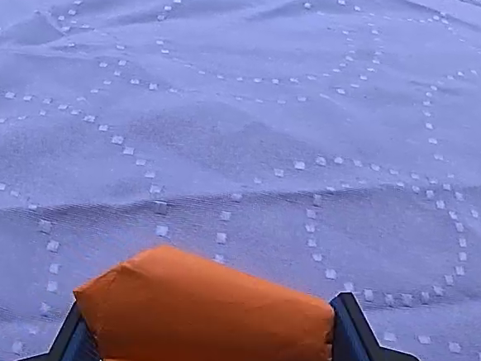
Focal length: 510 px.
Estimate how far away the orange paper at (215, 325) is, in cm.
11.3
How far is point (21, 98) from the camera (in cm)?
20.5
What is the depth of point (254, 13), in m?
0.26
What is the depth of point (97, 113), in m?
0.20
